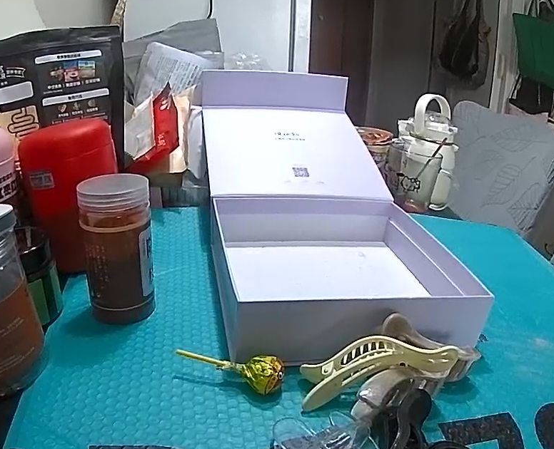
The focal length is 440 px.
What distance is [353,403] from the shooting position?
0.28m

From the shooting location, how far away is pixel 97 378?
282 millimetres

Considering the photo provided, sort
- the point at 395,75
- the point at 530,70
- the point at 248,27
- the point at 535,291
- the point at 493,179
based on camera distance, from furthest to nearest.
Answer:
the point at 395,75 → the point at 530,70 → the point at 248,27 → the point at 493,179 → the point at 535,291

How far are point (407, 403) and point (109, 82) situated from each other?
0.48 meters

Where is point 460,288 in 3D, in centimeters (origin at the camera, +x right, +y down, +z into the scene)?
(17.3, 5.2, 38.4)

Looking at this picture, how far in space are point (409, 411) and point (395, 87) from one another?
3.67 m

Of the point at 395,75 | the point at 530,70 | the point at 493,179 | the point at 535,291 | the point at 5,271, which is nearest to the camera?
the point at 5,271

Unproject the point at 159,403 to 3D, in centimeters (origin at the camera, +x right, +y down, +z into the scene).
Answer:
(-7.8, 11.8, 26.6)

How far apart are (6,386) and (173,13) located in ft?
3.54

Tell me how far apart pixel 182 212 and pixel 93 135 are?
7.31 inches

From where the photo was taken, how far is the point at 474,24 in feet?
6.79

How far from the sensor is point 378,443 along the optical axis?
0.25 meters

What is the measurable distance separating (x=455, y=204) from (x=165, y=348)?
0.90 metres

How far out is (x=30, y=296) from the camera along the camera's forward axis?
0.28 m

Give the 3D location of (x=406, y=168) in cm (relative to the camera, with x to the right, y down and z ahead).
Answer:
(20.3, -9.4, 66.8)

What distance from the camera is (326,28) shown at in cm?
376.0

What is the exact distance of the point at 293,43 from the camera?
1.16 m

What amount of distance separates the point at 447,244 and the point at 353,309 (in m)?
0.31

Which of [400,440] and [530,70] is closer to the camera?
[400,440]

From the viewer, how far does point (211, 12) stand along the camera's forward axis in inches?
42.87

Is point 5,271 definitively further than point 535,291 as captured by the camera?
No

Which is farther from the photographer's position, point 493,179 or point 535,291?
point 493,179

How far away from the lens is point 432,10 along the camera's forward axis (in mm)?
2909
